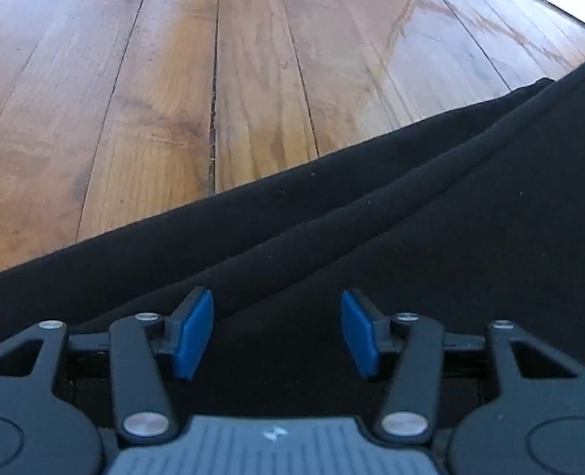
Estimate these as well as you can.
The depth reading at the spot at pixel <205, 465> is 4.8 centimeters.
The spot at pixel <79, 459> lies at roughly 4.5 centimeters from the camera.
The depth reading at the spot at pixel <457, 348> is 8.3 centimeters.
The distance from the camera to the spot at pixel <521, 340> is 7.7 centimeters.
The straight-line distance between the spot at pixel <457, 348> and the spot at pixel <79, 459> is 7.1 centimeters.
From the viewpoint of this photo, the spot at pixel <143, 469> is 4.7 centimeters away.
